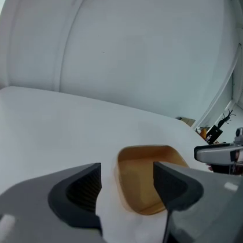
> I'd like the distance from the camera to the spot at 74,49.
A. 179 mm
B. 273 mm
B. 273 mm
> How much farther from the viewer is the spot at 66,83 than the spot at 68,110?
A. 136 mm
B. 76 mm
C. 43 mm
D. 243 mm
B. 76 mm
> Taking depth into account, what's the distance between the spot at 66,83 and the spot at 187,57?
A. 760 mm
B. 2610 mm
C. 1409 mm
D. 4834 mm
A. 760 mm
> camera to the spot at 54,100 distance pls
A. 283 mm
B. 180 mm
A. 283 mm
